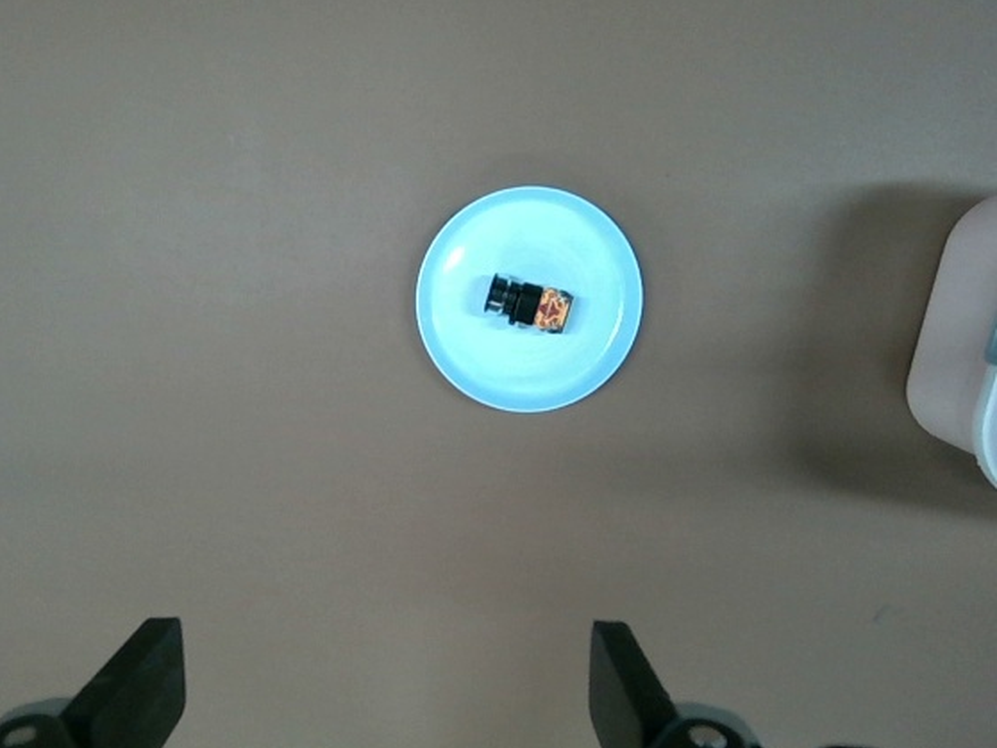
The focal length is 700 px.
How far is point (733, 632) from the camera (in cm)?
61.8
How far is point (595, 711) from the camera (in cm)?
14.5
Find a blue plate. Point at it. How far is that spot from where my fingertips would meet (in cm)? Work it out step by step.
Where the fingertips would meet: pixel (387, 658), depth ≈ 16.4 cm
Blue plate: pixel (542, 236), depth ≈ 57.5 cm
Ahead = object depth - fingertip depth = 57.5 - 16.4 = 41.1 cm
Right of the fingertips ≈ 10.3 cm
Down from the fingertips ≈ -19.6 cm
Straight-line distance = sqrt(ahead^2 + right^2 + down^2) = sqrt(41.1^2 + 10.3^2 + (-19.6)^2) = 46.7 cm
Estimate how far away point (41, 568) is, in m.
0.69
